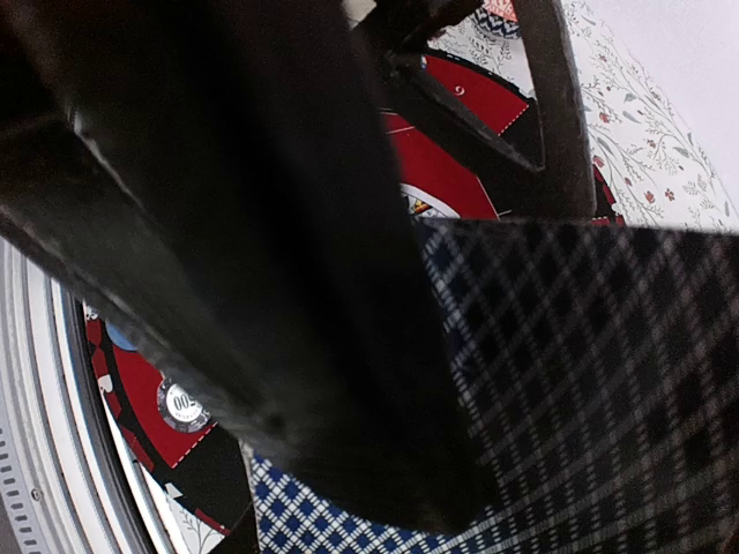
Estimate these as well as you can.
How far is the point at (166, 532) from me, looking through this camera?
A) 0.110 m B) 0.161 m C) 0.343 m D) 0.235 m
D
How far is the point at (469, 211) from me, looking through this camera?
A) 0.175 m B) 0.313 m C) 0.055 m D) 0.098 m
B
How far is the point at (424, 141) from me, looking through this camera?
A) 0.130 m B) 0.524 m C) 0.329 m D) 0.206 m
C
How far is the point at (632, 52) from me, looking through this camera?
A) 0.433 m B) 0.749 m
A
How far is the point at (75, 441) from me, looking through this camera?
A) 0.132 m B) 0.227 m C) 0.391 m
B
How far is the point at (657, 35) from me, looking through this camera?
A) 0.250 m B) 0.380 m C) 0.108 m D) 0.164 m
B
